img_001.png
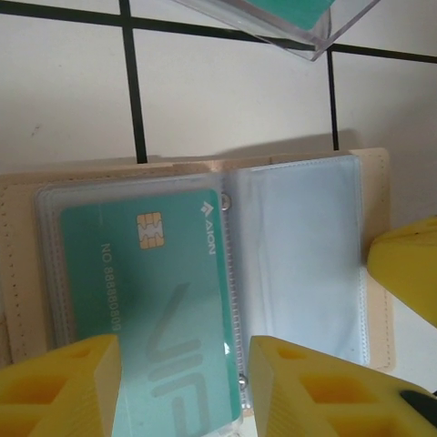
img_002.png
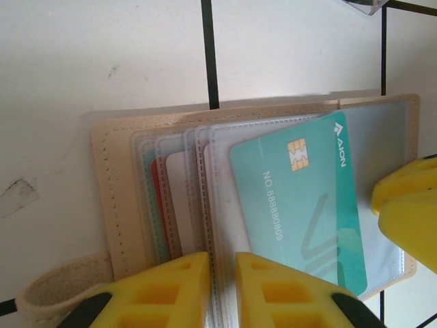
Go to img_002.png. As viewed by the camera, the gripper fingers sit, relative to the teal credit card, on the left.
